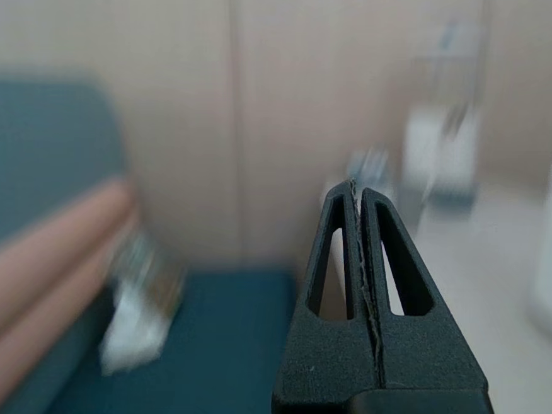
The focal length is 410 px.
Q: From the camera, how far is point x=462, y=227?
a. 264 cm b. 437 cm c. 96 cm d. 160 cm
A: c
Q: Please tell me the depth of point x=457, y=131 as seen from the camera.
a. 105 cm b. 71 cm c. 156 cm d. 48 cm
A: a
Q: how far away is point x=10, y=97 from the camera in this shot
a. 49 cm b. 86 cm
A: b
